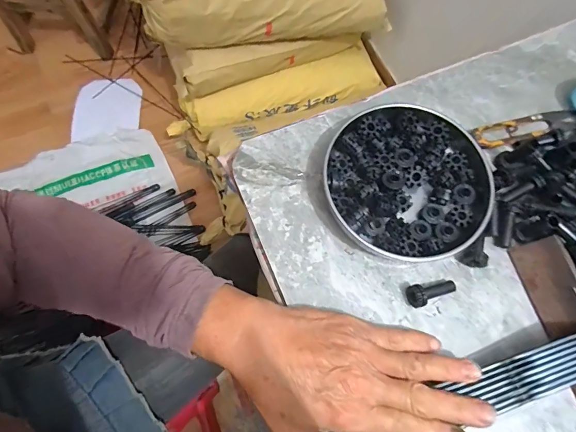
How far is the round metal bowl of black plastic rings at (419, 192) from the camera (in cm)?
31.2
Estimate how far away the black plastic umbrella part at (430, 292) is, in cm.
28.8
